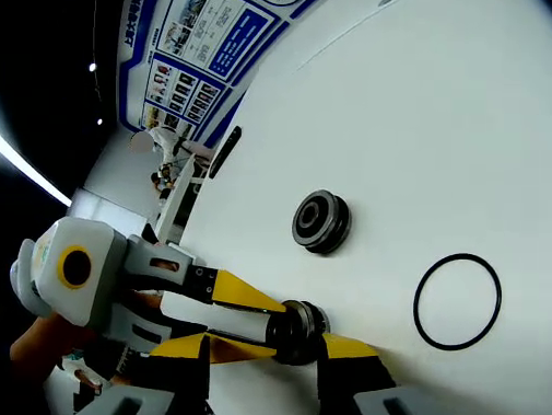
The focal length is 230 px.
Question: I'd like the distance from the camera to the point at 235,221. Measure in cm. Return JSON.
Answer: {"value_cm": 33.0}

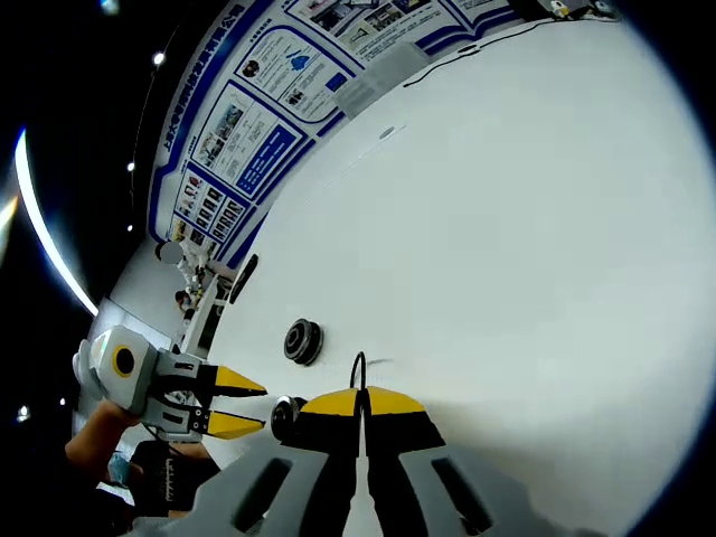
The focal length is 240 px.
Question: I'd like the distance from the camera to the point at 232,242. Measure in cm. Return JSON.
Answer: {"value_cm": 302.4}

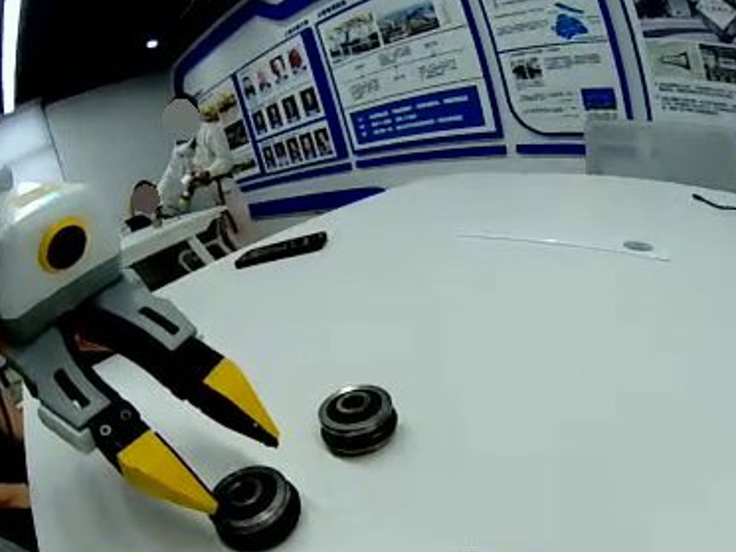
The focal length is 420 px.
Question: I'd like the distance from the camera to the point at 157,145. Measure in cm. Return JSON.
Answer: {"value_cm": 387.7}

